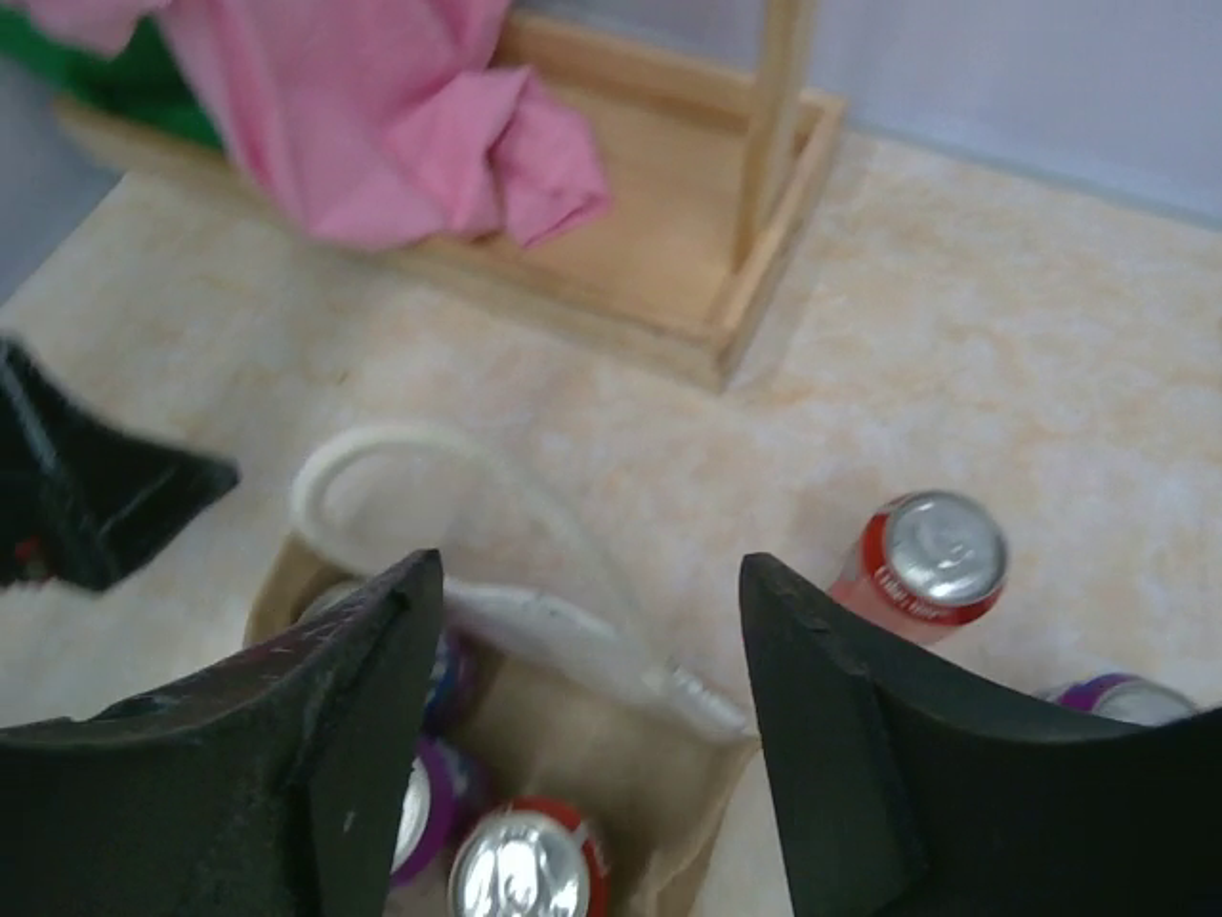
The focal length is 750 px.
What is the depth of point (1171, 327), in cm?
50.1
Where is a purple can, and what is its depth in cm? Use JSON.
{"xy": [1127, 698], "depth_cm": 30.2}
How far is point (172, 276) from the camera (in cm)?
56.9
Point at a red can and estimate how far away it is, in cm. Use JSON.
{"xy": [512, 870], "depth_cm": 28.4}
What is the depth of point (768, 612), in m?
0.13
